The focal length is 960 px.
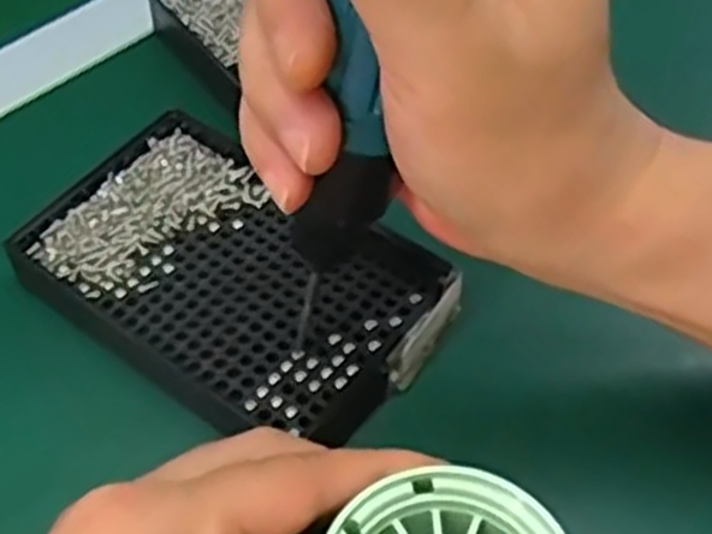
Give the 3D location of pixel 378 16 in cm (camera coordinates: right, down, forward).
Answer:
(0.5, -5.1, 19.6)

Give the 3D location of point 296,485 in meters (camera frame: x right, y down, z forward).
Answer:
(-0.014, 0.052, 0.230)

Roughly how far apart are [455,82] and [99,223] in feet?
0.619

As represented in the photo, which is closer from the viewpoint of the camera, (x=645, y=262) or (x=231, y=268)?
(x=645, y=262)

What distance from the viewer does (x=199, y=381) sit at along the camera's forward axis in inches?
12.33

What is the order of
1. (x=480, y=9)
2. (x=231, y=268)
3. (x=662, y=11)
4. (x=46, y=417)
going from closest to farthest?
(x=480, y=9)
(x=231, y=268)
(x=46, y=417)
(x=662, y=11)

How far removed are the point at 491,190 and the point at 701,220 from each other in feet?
0.191

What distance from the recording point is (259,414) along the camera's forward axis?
305mm

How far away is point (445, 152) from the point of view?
21.3 centimetres

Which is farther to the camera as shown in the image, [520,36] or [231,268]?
[231,268]

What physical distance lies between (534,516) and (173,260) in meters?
0.165

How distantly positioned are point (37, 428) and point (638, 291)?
0.805 feet

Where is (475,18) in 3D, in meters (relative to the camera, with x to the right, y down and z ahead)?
(0.024, -0.051, 0.197)

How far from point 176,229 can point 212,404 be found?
0.073 m

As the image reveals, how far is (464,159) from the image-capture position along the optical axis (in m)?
0.214

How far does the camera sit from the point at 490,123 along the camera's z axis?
0.680ft

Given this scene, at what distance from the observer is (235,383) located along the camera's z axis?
31.2cm

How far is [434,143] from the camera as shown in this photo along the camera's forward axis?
0.212 meters

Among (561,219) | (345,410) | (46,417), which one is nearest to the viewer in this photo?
(561,219)

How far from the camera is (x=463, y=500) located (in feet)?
0.800

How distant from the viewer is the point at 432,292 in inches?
13.01

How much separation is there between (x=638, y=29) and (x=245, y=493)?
0.690m

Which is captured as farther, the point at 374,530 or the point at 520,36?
the point at 374,530
